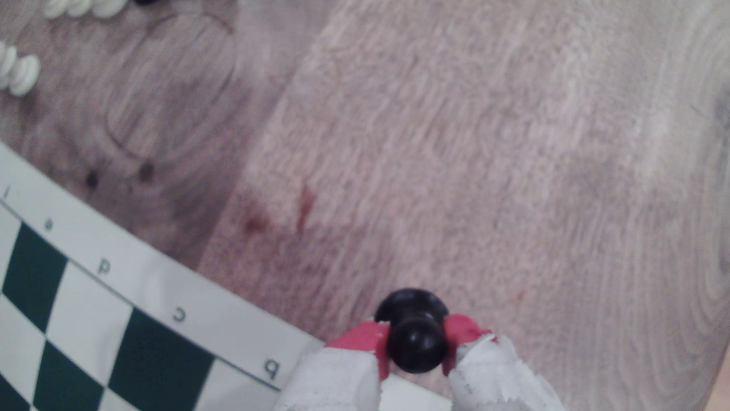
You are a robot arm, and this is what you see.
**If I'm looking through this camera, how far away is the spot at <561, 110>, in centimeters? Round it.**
18 cm

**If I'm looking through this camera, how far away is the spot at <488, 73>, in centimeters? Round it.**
18 cm

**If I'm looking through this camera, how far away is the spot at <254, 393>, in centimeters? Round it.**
16 cm

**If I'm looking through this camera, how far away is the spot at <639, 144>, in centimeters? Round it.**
17 cm

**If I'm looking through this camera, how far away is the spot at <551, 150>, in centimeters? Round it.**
18 cm

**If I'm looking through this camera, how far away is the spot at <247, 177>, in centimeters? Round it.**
18 cm

